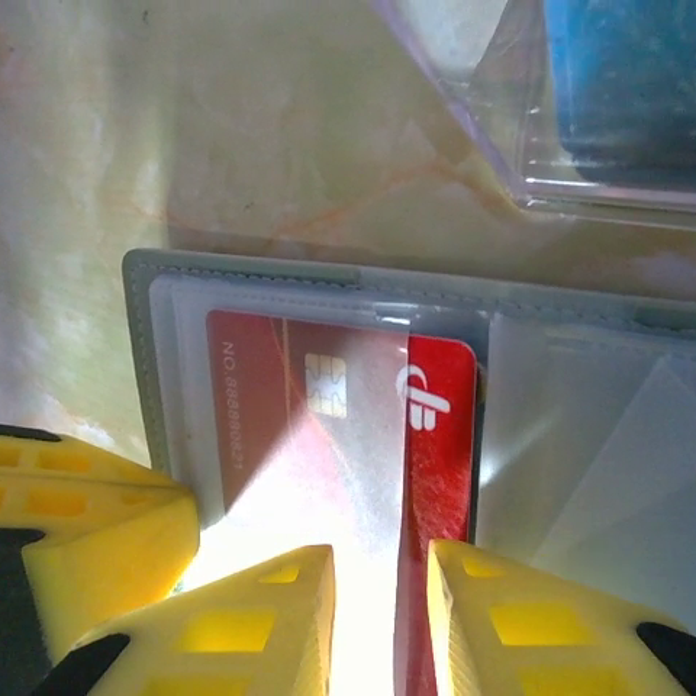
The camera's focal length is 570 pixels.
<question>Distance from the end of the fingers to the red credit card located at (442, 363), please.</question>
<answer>3.6 cm</answer>
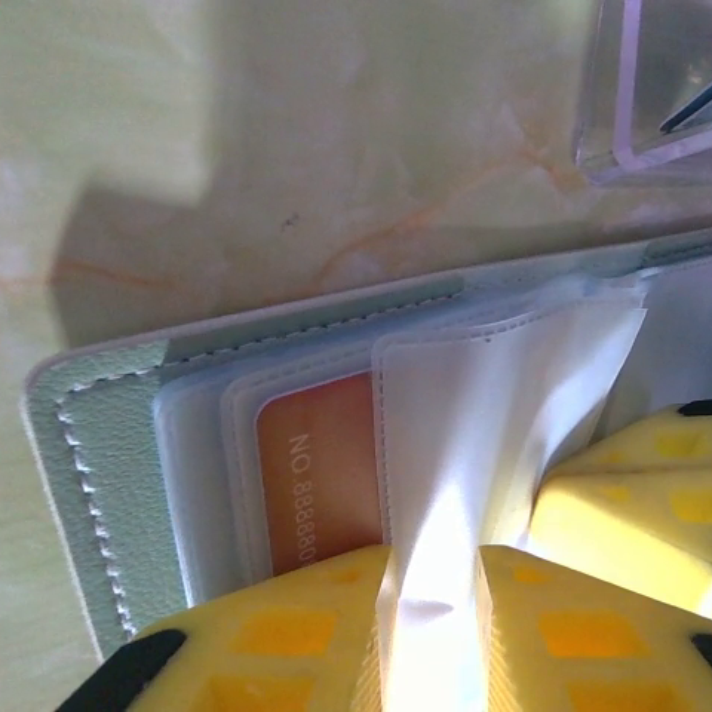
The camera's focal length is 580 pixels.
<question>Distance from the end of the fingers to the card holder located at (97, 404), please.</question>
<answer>5.5 cm</answer>
